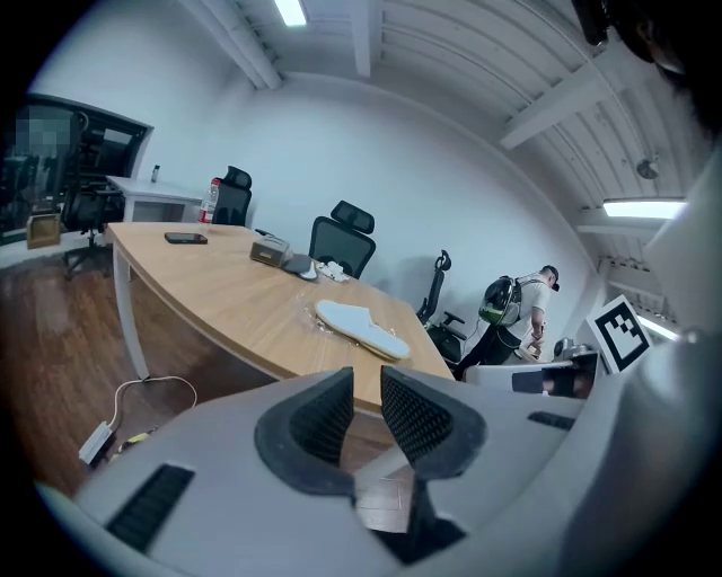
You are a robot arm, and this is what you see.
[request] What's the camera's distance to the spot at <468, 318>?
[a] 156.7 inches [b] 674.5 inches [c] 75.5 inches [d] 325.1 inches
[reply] c
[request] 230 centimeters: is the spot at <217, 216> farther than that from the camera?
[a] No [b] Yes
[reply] a
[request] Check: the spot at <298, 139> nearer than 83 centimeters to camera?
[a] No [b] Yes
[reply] a
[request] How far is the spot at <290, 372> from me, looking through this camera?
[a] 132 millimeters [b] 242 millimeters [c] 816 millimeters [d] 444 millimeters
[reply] b
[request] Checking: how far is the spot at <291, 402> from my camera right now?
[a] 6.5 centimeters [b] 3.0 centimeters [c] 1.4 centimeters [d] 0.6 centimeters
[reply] a
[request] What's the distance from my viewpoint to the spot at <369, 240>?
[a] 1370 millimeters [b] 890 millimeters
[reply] a
